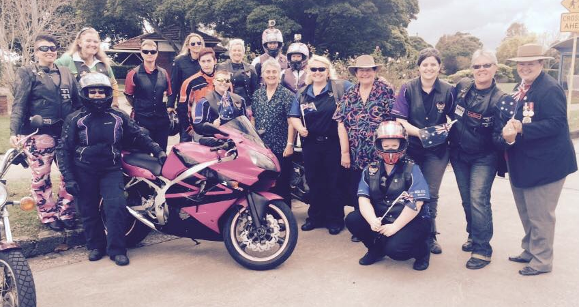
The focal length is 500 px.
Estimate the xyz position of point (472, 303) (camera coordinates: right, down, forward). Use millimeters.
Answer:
(1374, 1121, 3770)

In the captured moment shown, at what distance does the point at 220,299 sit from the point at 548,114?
2.96 meters

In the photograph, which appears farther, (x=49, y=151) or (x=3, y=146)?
(x=3, y=146)

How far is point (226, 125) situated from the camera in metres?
4.53

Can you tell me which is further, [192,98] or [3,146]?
[3,146]

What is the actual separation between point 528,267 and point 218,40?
3297 cm

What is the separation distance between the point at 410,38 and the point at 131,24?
2258 cm

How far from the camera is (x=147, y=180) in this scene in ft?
15.5

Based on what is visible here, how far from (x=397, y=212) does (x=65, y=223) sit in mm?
3352

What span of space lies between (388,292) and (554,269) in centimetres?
159

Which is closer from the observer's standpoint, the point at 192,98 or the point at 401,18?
the point at 192,98

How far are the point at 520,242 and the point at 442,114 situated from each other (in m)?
1.65

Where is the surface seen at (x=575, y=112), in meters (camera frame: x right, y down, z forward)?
(10.33, -1.49, 18.16)

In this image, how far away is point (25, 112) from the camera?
4.84 metres

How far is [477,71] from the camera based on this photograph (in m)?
4.33

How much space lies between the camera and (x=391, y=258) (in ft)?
15.0

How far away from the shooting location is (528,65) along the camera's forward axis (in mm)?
4105

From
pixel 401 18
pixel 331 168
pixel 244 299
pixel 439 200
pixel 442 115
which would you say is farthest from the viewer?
pixel 401 18

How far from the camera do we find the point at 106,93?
4520mm

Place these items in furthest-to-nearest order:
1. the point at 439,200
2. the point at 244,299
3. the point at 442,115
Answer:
the point at 439,200
the point at 442,115
the point at 244,299

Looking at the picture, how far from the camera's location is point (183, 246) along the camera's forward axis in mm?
5125

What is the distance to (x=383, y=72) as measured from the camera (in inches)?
529

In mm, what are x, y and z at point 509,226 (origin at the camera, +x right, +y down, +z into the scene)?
(2458, 821, 5633)
